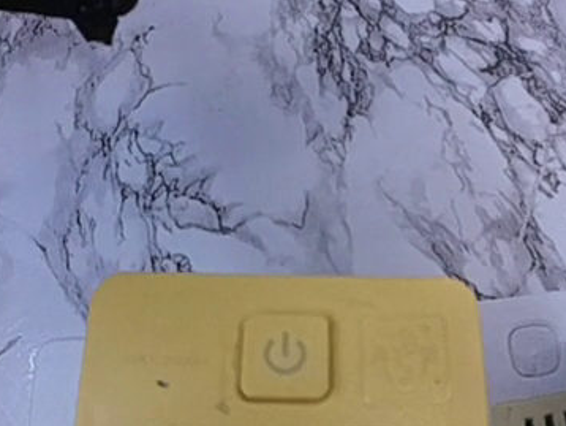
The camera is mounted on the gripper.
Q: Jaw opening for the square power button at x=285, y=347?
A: Looks like 1.2cm.
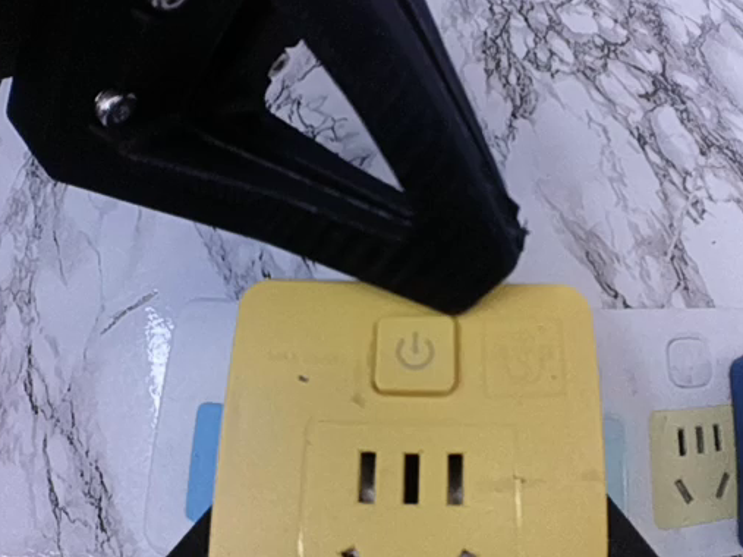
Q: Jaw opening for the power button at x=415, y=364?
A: Looks like 1.2cm.
